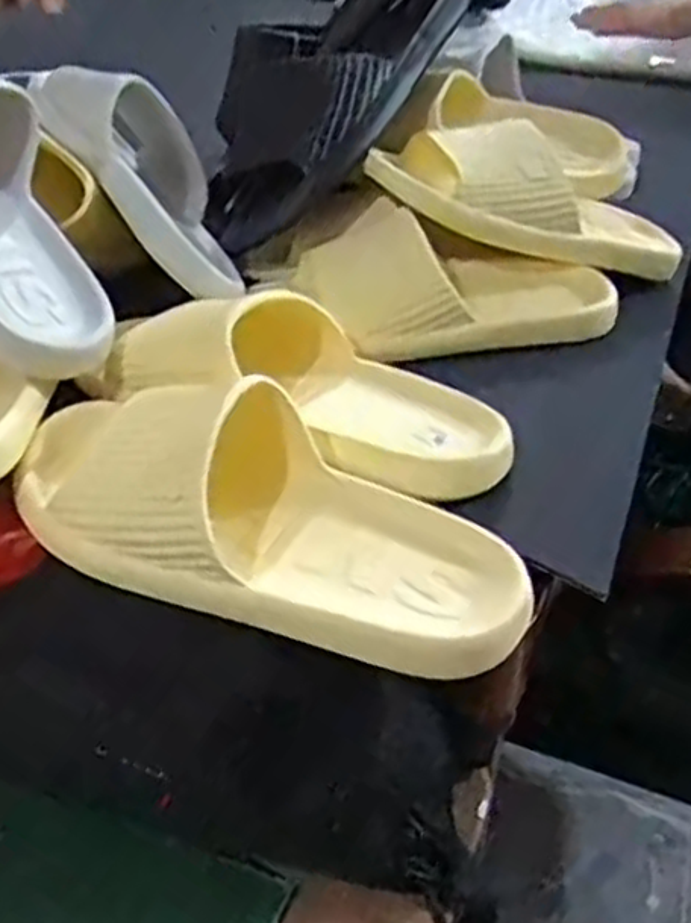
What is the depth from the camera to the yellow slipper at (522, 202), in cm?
68.6
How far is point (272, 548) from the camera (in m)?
0.426
